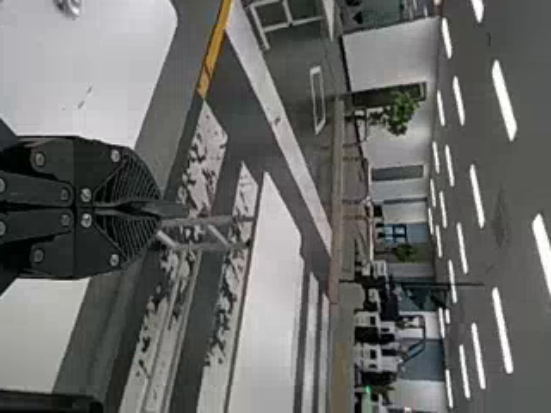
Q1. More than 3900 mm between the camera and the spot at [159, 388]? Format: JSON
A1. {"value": false}

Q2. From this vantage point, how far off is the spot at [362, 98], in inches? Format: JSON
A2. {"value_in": 365.7}

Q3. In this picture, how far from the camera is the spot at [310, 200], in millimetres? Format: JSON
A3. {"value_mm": 5476}

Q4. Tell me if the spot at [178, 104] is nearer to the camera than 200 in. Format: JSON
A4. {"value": true}

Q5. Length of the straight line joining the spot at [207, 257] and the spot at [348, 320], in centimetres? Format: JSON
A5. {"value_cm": 486.8}

